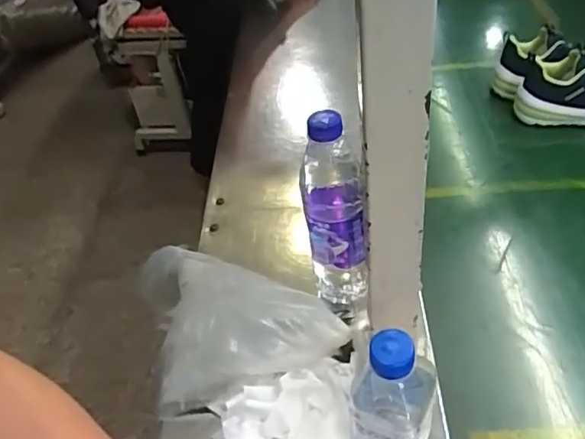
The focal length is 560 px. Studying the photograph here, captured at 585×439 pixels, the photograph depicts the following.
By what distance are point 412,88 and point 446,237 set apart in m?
0.457

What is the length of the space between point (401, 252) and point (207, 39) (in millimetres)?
1202

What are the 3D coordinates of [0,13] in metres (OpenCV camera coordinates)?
(-1.193, -0.847, 2.369)

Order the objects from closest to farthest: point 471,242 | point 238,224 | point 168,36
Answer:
point 471,242, point 238,224, point 168,36

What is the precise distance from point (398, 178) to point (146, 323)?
3.917 feet

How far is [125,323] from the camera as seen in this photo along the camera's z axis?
148.2cm

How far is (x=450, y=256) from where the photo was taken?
69.2 centimetres

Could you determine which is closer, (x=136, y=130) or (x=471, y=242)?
(x=471, y=242)

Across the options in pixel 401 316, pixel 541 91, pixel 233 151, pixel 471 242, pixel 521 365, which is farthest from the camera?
pixel 233 151

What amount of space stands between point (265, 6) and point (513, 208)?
2.536ft

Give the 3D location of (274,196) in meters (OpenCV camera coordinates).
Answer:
(-0.028, -0.036, 0.874)

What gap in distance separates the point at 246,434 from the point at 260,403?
30 millimetres

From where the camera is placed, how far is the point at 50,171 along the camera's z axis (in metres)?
2.151

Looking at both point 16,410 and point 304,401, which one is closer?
point 16,410

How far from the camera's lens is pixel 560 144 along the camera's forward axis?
823mm

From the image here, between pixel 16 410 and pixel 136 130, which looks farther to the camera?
pixel 136 130

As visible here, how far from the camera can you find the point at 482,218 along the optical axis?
71.0 centimetres

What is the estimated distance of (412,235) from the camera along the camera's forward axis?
0.386 metres

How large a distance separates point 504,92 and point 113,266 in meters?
1.246

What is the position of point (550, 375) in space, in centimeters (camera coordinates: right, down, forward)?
(25.9, 15.7, 54.3)

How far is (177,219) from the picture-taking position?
1702 mm

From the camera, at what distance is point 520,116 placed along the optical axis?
823 millimetres

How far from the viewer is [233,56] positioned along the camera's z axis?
146.7 centimetres
